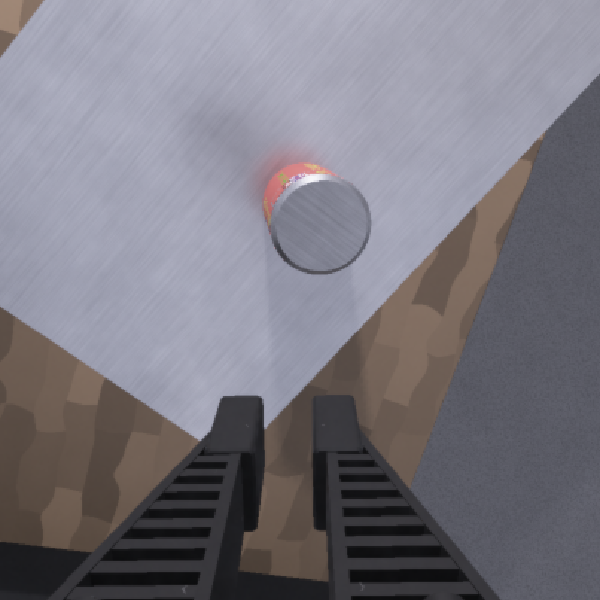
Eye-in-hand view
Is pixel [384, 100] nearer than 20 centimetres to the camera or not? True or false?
False.
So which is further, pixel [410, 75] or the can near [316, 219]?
Pixel [410, 75].
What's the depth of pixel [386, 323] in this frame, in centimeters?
54.2 centimetres.
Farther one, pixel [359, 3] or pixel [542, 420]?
Pixel [542, 420].
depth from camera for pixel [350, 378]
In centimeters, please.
55.7 centimetres.
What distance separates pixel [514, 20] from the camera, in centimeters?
46.7 centimetres.
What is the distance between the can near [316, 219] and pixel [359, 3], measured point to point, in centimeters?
20.1 centimetres.
